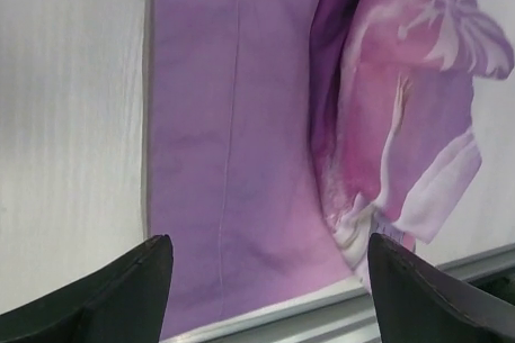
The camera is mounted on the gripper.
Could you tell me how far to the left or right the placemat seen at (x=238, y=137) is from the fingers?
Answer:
1.9 centimetres to the left.
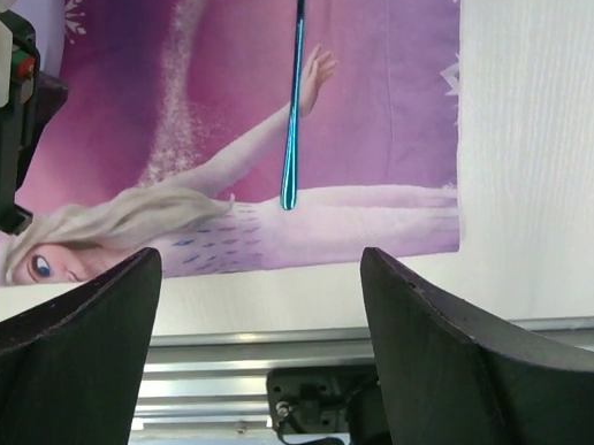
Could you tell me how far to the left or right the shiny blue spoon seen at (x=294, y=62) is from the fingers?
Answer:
2.0 centimetres to the right.
